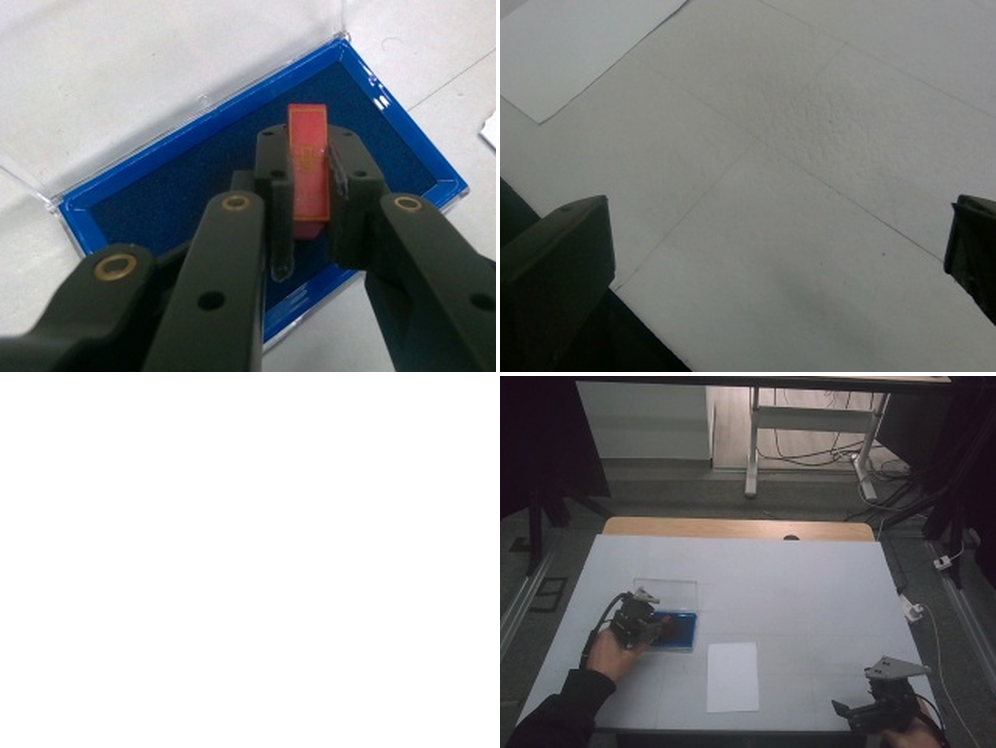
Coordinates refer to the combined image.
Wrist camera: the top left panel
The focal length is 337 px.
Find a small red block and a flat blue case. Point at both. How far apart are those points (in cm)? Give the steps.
Small red block: pixel (309, 166), depth ≈ 10.4 cm
Flat blue case: pixel (208, 175), depth ≈ 12.8 cm
Gap across the image ≈ 3.6 cm
Depth gap = 12.8 - 10.4 = 2.4 cm
Total distance = sqrt(gap across the image^2 + depth gap^2) = sqrt(3.6^2 + 2.4^2) = 4.3 cm
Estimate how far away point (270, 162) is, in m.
0.094
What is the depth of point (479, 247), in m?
0.141
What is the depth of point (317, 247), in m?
0.122
